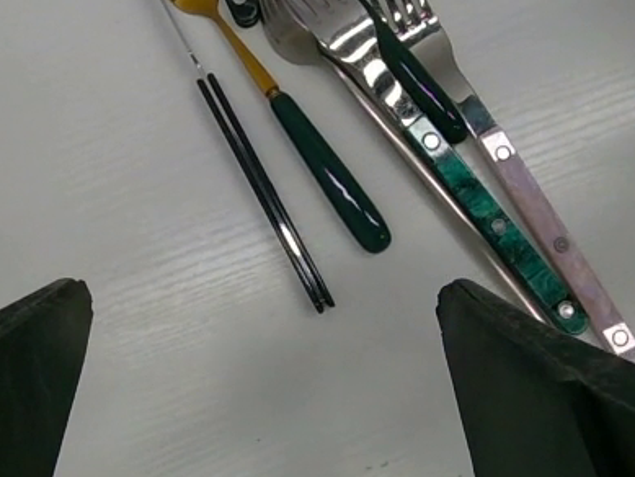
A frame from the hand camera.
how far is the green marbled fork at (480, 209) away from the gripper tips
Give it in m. Around 0.152 m.
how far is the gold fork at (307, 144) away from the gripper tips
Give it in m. Around 0.139 m.
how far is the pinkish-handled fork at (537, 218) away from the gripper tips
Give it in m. Around 0.169 m.
